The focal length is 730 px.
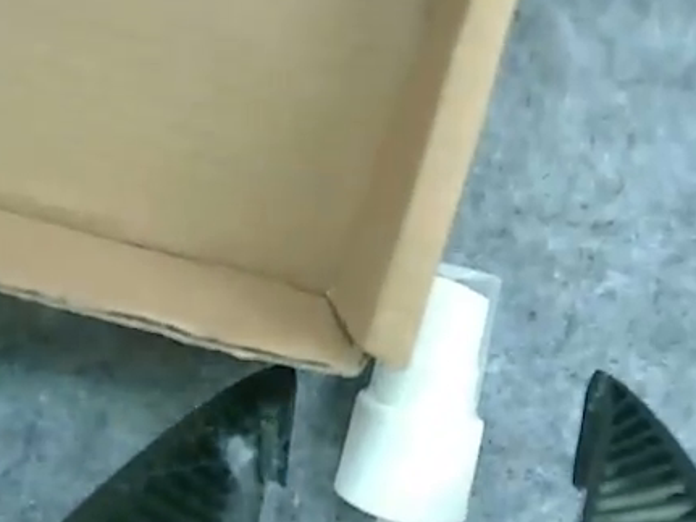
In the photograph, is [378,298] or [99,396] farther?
[99,396]

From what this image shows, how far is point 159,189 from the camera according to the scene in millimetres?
129

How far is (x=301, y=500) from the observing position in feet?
0.439

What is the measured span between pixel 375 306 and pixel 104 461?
0.072 meters

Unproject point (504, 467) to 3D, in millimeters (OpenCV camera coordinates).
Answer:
(29, 38, 133)

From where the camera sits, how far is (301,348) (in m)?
0.093

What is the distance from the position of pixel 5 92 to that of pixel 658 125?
11.4cm

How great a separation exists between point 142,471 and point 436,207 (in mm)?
52

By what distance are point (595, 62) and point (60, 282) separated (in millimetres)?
95

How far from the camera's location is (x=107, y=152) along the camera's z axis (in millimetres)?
128

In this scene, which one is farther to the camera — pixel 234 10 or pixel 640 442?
pixel 234 10

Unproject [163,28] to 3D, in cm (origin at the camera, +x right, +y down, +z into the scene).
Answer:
(-3.2, -4.0, 12.7)

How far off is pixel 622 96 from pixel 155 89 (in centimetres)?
8.2

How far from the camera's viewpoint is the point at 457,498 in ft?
0.384

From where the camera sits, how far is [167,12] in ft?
0.415

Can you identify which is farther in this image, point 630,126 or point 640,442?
point 630,126

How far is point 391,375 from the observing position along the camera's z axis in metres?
0.117

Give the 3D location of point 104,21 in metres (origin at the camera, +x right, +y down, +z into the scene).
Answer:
(-0.042, -0.041, 0.127)

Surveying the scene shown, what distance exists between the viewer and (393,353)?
0.089 meters

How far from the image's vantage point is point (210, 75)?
12.7 cm
